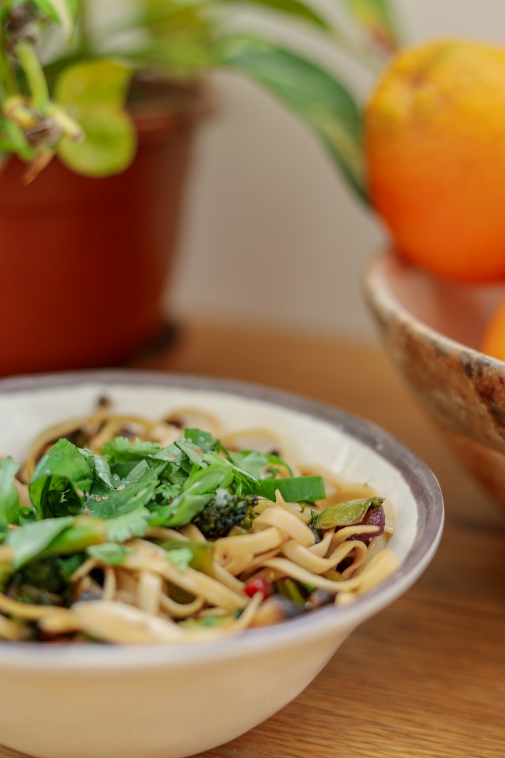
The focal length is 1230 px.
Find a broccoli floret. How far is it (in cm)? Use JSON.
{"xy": [226, 514], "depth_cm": 48.8}
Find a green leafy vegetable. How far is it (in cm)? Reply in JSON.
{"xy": [60, 481], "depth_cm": 50.3}
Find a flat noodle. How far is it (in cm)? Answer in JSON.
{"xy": [249, 542], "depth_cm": 48.5}
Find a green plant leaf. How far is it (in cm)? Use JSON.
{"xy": [306, 98], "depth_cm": 69.3}
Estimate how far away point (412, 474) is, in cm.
51.3
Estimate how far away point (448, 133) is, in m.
0.606
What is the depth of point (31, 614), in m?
0.439
